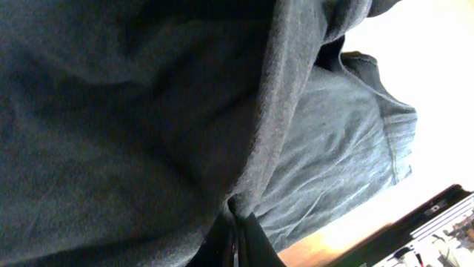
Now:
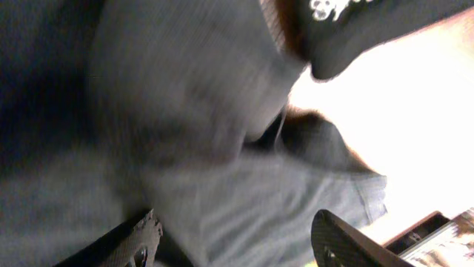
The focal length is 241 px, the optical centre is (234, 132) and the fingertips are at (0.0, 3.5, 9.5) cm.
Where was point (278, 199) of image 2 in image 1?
[322, 138]
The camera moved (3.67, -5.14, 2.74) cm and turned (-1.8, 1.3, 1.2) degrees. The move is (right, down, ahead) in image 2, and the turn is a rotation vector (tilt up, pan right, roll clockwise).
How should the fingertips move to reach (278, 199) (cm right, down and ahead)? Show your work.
In image 1: (322, 138)
Lens distortion: small
Without the rotation = (322, 138) rotated by (1.8, -1.3, -1.2) degrees = (316, 129)
Parallax in y = 129 − 199 = -70 px
Pixels from centre = 129 − 132 = -3 px
Depth = (focal length × move down − pixels from centre × move ahead) / parallax = (241 × (-5.14) − (-3) × 2.74) / (-70) = (-1238.74 − (-8.22)) / (-70) = -1230.52 / (-70) = 17.6 cm
Right of the camera = (x − centre x) × depth / focal length = (278 − 234) × 17.6 / 241 = 3.2 cm
Down from the camera = (y − centre y) × depth / focal length = (199 − 132) × 17.6 / 241 = 4.9 cm
From the fingertips = (right, down, depth) − fingertips = (3.2, 4.9, 17.6) − (0.0, 3.5, 9.5) = (3.2, 1.4, 8.1) cm
Between the fingers? no
